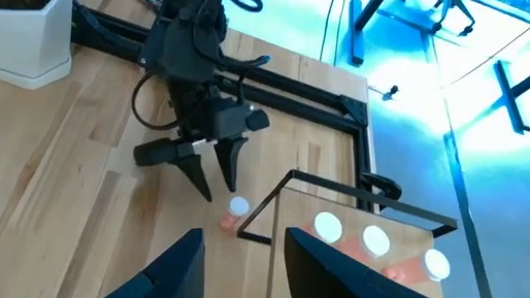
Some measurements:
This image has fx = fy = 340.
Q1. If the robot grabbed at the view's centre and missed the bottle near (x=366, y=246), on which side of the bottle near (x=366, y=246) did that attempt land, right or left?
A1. Left.

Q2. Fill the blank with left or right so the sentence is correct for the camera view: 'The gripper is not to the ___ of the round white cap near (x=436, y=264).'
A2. Right.

